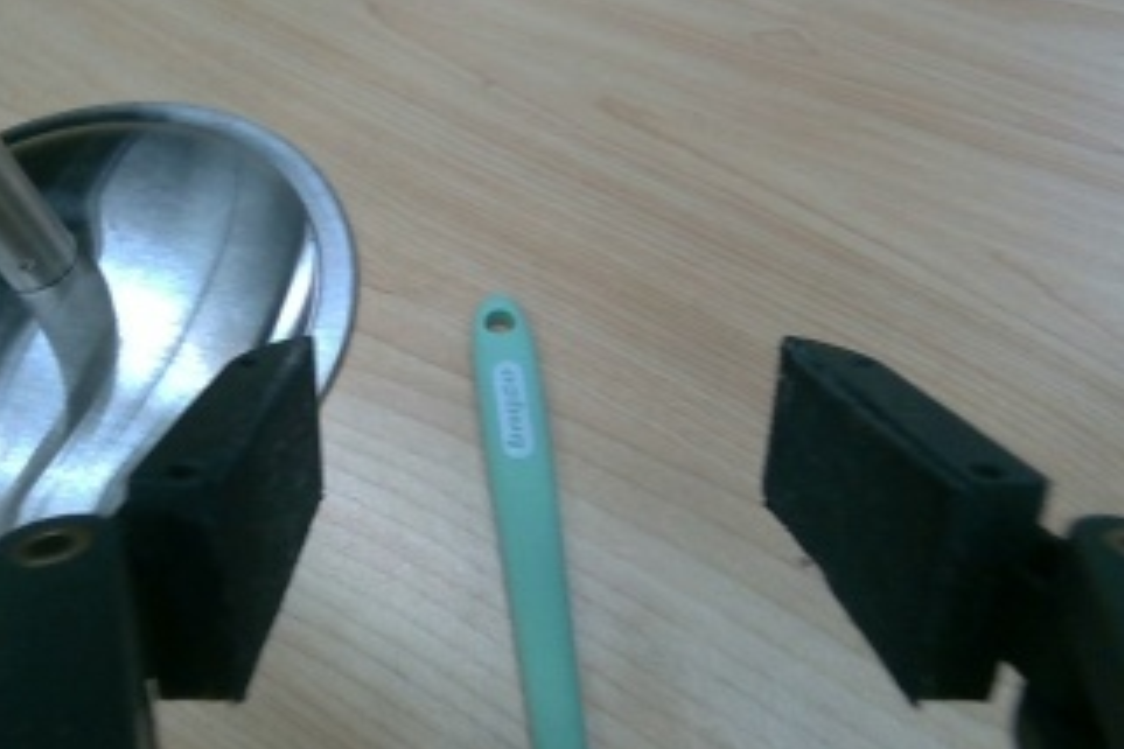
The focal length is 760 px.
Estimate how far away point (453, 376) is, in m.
0.186
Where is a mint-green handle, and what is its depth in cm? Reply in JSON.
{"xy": [505, 365], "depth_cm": 18.0}
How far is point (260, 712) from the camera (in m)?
0.149
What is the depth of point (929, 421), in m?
0.077
